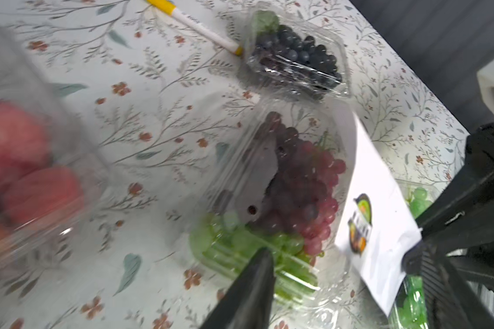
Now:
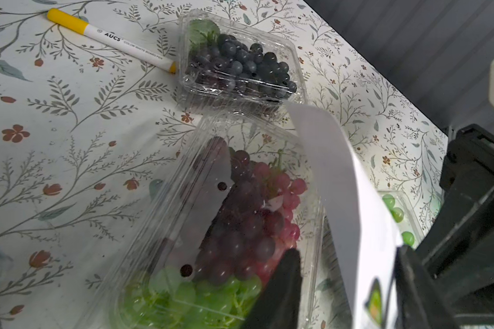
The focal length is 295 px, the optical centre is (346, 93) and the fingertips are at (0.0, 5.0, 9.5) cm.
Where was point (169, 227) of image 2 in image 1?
[234, 182]
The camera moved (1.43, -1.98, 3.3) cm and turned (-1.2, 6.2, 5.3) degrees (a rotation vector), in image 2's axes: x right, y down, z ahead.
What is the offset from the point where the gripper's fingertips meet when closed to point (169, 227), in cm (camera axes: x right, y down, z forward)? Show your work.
Match in image 1: (234, 182)
Lens distortion: small
With the camera's turn undone = (234, 182) rotated by (1.2, -6.2, -5.3) degrees = (206, 191)
Parallax in x = 206 - 169 = 37 px
Pixels from centre = 206 - 346 = -140 px
Depth = (focal length * move right - pixels from centre * move ahead) / parallax = (295 * 1.43 - (-140) * 3.3) / 37 = (421.85 - (-462)) / 37 = 883.85 / 37 = 23.9 cm
Right of the camera: about -14.4 cm
Down from the camera: about 10.2 cm
From the fingertips = (right, down, depth) - fingertips = (-14.4, 10.2, 23.9) - (0.0, 5.0, 9.5) = (-14.4, 5.2, 14.4) cm
Between the fingers? no
